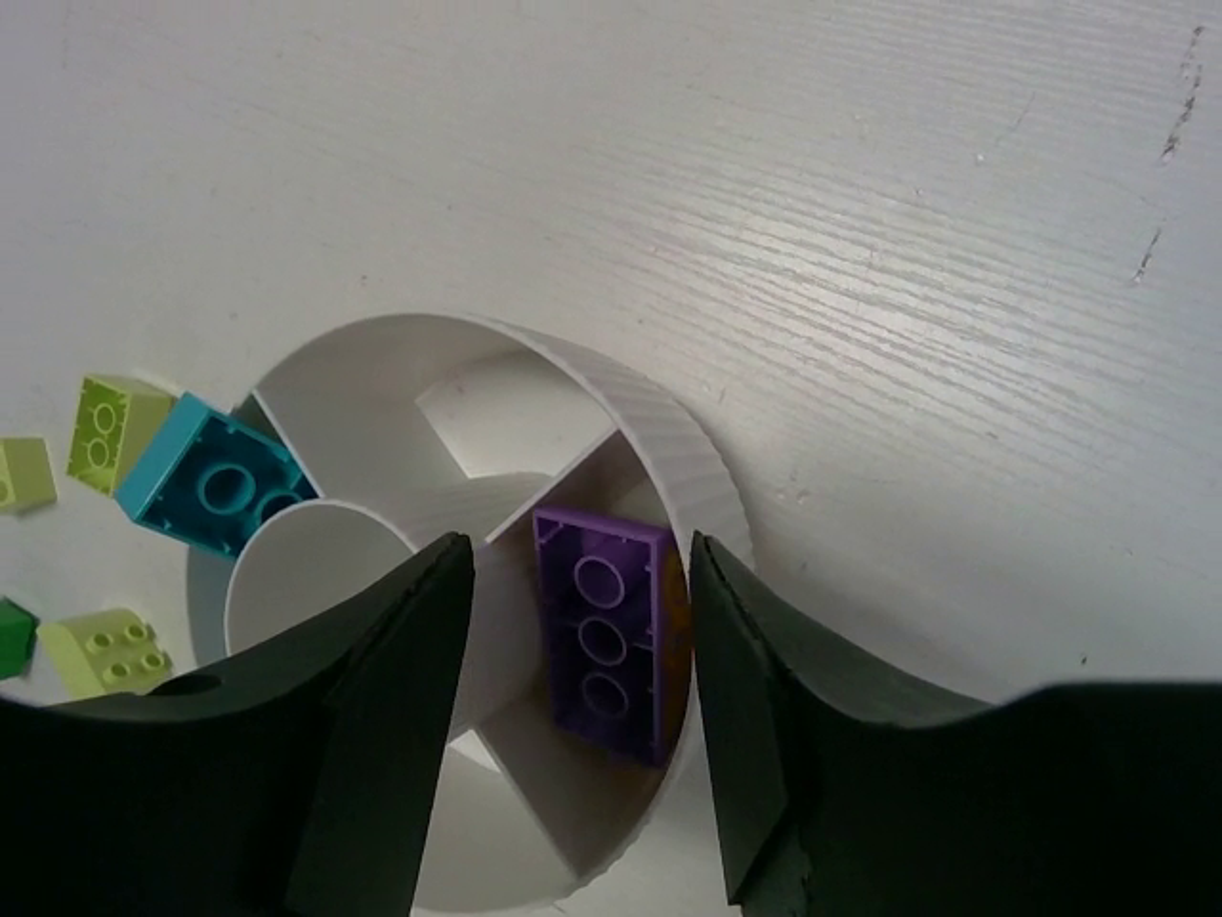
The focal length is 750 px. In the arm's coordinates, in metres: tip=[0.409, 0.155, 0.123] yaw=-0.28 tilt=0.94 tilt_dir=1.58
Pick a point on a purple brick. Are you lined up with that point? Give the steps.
Purple brick: at (600, 564)
Where the gripper would land, going straight down: (614, 544)
Error right in the picture ≈ -0.005 m
Error up in the picture ≈ -0.005 m
Picture right, in the arm's axes = (cos(yaw), sin(yaw)) = (cos(-0.28), sin(-0.28)) = (0.961, -0.276)
Picture up, in the arm's axes = (-sin(yaw), cos(yaw)) = (0.276, 0.961)
Move = error right * picture right + error up * picture up = -0.005 * (0.961, -0.276) + (-0.005) * (0.276, 0.961) = (-0.006, -0.003) m
Target = tip + move = (0.409, 0.155) + (-0.006, -0.003) = (0.403, 0.152) m
Distance to move = sqrt((-0.006)^2 + (-0.003)^2) = 0.007 m
Lined up (within 0.02 m)? 0.007 < 0.02, so yes
